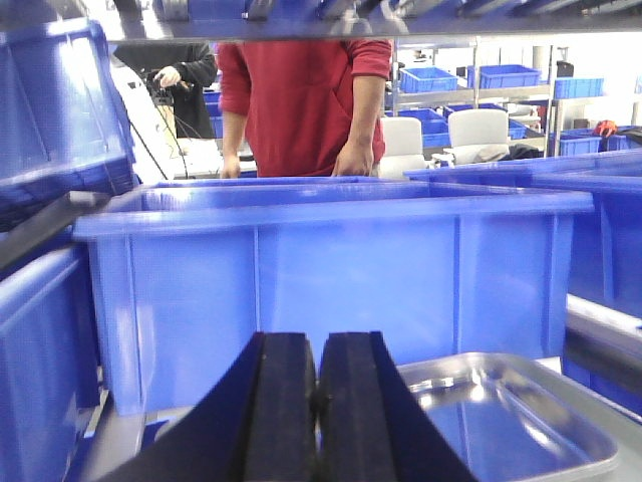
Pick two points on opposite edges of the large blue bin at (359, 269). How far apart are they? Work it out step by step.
True span ≈ 46.7 cm
Opposite edges: (98, 306), (570, 241)
Apparent span = √((570 - 98)² + (306 - 241)²) = 476 px
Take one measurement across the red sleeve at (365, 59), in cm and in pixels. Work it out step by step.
True span ≈ 9.3 cm
Opposite edges: (352, 59), (390, 59)
Apparent span = 390 - 352 = 38 px
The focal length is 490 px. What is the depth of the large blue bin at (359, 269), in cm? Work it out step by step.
Distance = focal length × true span / apparent span = 490 × 46.7 / 476 = 48.1 cm
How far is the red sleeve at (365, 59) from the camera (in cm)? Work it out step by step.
Distance = focal length × true span / apparent span = 490 × 9.3 / 38 = 119.9 cm
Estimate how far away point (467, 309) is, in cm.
50.5
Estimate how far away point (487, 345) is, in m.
0.513
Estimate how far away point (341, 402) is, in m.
0.091
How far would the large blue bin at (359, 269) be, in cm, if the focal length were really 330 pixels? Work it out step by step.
Distance = focal length × true span / apparent span = 330 × 46.7 / 476 = 32.4 cm
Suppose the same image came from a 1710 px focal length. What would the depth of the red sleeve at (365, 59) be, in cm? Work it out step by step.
Distance = focal length × true span / apparent span = 1710 × 9.3 / 38 = 418.5 cm
